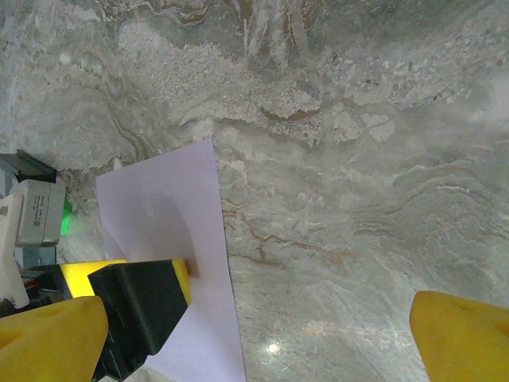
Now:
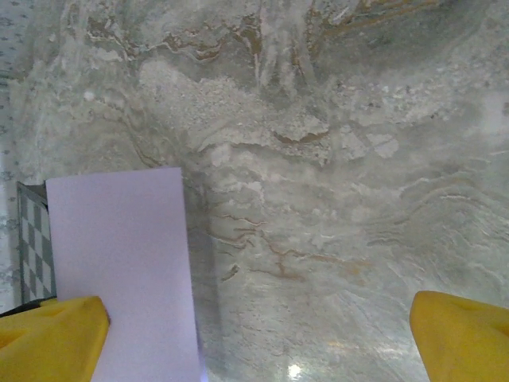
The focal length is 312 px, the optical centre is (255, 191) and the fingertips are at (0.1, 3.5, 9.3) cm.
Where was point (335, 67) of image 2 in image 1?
[331, 37]
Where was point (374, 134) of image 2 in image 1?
[369, 115]
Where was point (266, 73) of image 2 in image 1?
[255, 41]
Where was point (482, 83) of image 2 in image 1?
[494, 62]
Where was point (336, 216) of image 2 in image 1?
[322, 201]
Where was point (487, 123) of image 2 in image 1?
[496, 108]
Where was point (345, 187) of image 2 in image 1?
[334, 171]
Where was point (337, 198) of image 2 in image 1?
[325, 183]
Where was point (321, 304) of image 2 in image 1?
[302, 293]
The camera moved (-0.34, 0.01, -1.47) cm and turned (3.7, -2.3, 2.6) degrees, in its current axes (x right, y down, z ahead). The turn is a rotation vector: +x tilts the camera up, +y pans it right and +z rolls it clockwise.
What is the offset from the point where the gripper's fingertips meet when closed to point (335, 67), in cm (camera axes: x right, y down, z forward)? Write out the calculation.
Same point in image 1: (331, 37)
Lens distortion: small
Without the rotation = (331, 37) rotated by (-3.7, 2.3, -2.6) degrees = (335, 56)
Parallax in y = 56 − 67 = -11 px
Pixels from centre = 56 − 191 = -135 px
Depth = (focal length × move down − pixels from centre × move ahead) ÷ parallax = (312 × 0.01 − (-135) × (-1.47)) ÷ (-11) = (3.12 − 198.45) ÷ (-11) = -195.33 ÷ (-11) = 17.8 cm
Right of the camera = (x − centre x) × depth ÷ focal length = (335 − 255) × 17.8 ÷ 312 = 4.6 cm
Down from the camera = (y − centre y) × depth ÷ focal length = (67 − 191) × 17.8 ÷ 312 = -7.1 cm
From the fingertips = (right, down, depth) − fingertips = (4.6, -7.1, 17.8) − (0.1, 3.5, 9.3) = (4.5, -10.6, 8.5) cm
If I closed now, would that point be between the fingertips? no
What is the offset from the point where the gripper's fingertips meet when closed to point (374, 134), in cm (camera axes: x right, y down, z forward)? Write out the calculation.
Same point in image 1: (369, 115)
Lens distortion: small
Without the rotation = (369, 115) rotated by (-3.7, 2.3, -2.6) degrees = (379, 130)
Parallax in x = 379 − 374 = 5 px, too small to triangulate
Estimated depth ≈ 16.1 cm
Right of the camera = (x − centre x) × depth ÷ focal length = (374 − 255) × 16.1 ÷ 312 = 6.1 cm
Down from the camera = (y − centre y) × depth ÷ focal length = (134 − 191) × 16.1 ÷ 312 = -2.9 cm
From the fingertips = (right, down, depth) − fingertips = (6.1, -2.9, 16.1) − (0.1, 3.5, 9.3) = (6.0, -6.4, 6.8) cm
If I closed now, would that point be between the fingertips? no
